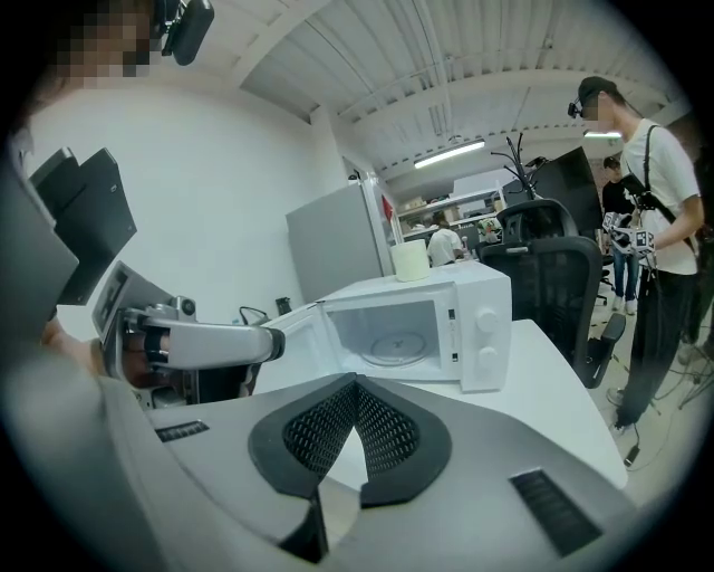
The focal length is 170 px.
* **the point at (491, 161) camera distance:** 231.7 centimeters
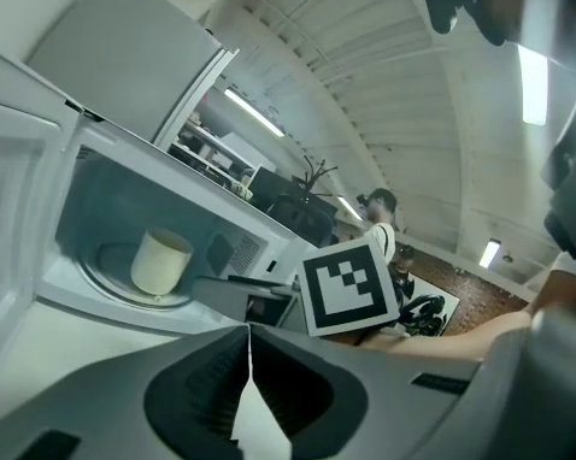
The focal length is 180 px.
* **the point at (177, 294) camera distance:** 28.6 centimeters
